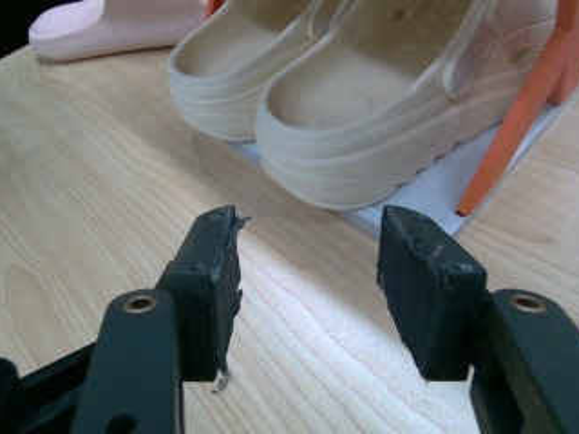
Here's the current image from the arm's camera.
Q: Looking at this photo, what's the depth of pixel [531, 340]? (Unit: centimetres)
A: about 6.0 centimetres
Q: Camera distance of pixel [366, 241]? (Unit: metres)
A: about 0.221 metres
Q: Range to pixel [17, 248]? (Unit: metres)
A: about 0.262 metres
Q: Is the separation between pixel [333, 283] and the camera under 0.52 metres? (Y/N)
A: Y
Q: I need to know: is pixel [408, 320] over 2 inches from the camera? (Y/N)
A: Y
